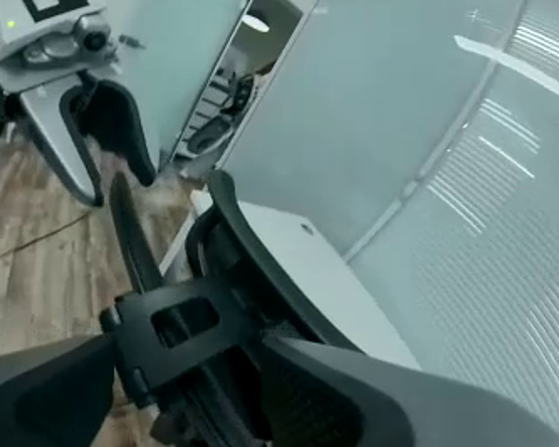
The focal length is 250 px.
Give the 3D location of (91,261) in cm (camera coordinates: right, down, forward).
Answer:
(-112.0, 24.4, 124.5)

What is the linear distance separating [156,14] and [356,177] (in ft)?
7.603

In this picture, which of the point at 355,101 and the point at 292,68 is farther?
the point at 292,68

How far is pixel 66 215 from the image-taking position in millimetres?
1316

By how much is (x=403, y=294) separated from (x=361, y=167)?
1.900ft

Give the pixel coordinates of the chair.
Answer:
(187,331)

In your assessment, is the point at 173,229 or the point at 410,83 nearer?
the point at 410,83

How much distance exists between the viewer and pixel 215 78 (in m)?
2.585

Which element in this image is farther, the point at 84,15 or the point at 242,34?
the point at 242,34

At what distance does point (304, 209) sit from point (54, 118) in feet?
4.281

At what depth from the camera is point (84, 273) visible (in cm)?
116.0

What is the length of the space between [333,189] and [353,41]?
2.734 ft

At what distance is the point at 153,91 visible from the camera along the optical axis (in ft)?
7.432

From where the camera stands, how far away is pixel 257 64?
108.98 inches

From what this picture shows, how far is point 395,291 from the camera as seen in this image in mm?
1053

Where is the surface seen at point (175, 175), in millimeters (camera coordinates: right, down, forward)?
(-1234, -592, 2854)

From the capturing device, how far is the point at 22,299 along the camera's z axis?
31.11 inches

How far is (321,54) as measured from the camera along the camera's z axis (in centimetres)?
141.3
